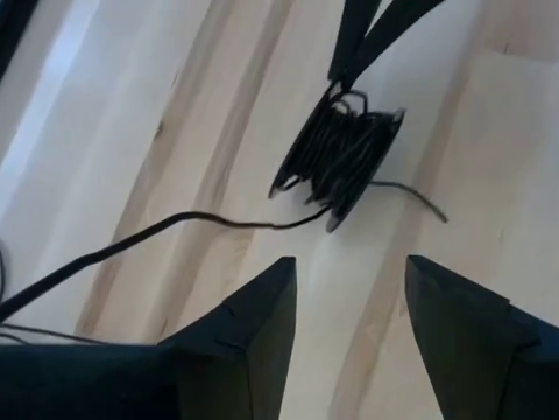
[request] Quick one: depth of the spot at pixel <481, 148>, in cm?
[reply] 19.7
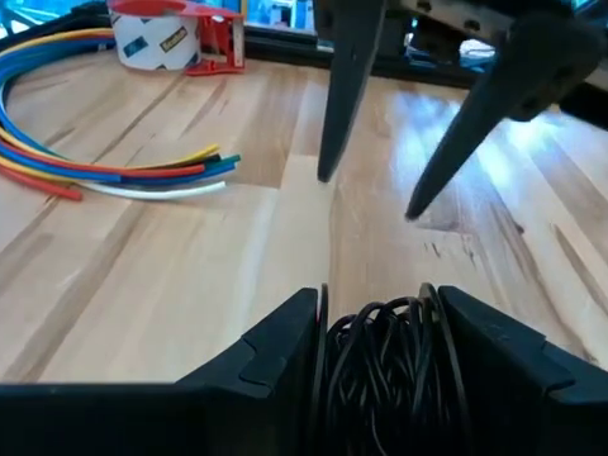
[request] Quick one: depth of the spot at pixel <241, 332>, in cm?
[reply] 19.3
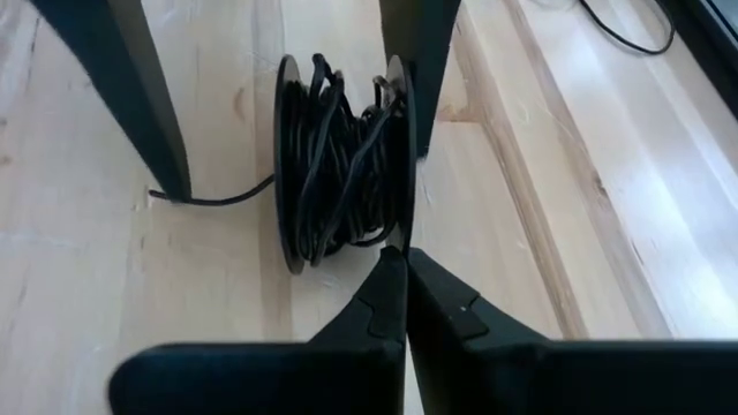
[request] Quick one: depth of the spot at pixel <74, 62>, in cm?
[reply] 15.3
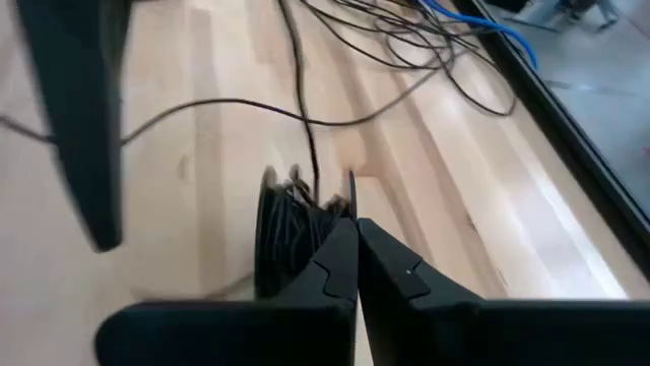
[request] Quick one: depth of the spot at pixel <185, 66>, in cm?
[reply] 21.8
